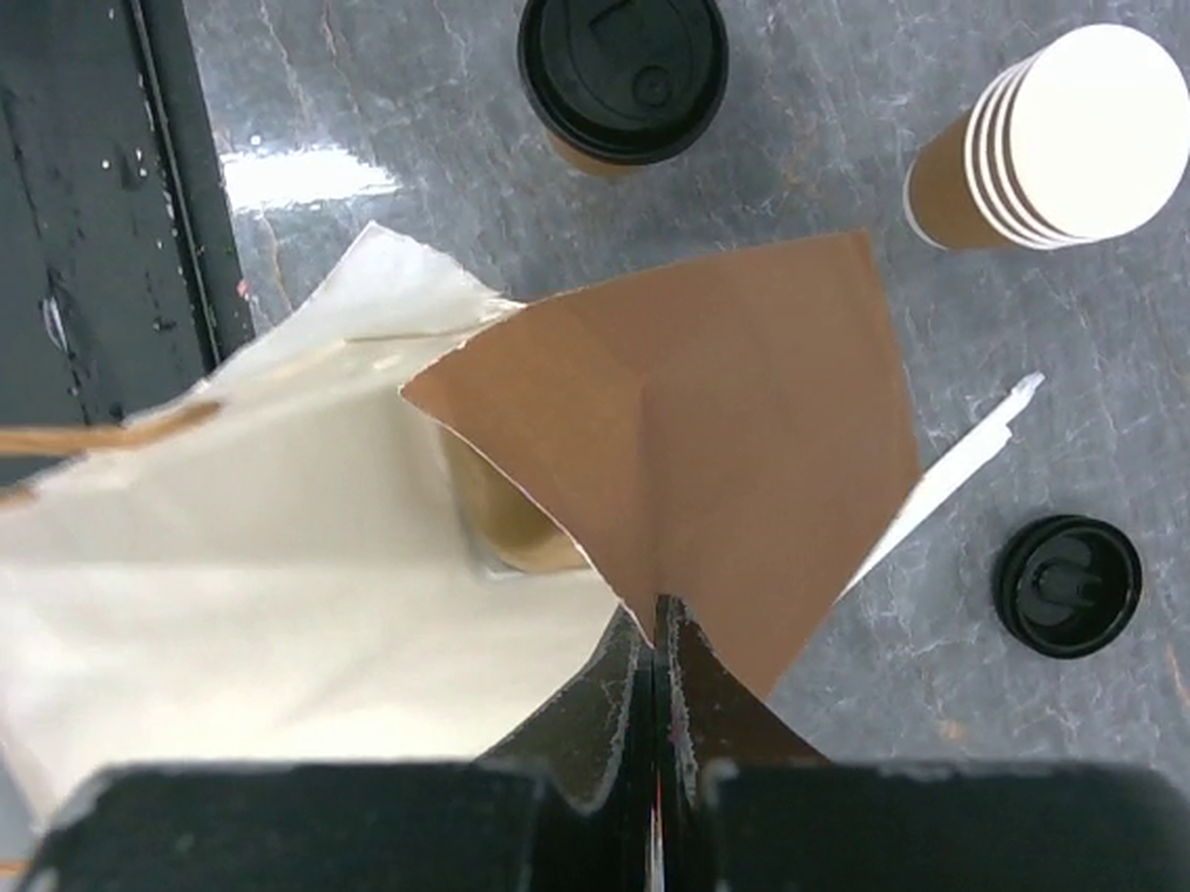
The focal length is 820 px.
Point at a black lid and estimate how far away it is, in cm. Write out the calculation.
Location: (625, 74)
Opposite edges: (524, 82), (723, 82)
Apparent size = 723 - 524 = 199 px
Actual size ≈ 8.4 cm
Depth = focal length * actual size / apparent size = 820 * 8.4 / 199 = 34.6 cm
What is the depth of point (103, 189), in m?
0.396
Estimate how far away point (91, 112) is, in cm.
39.0
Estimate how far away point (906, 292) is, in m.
0.485
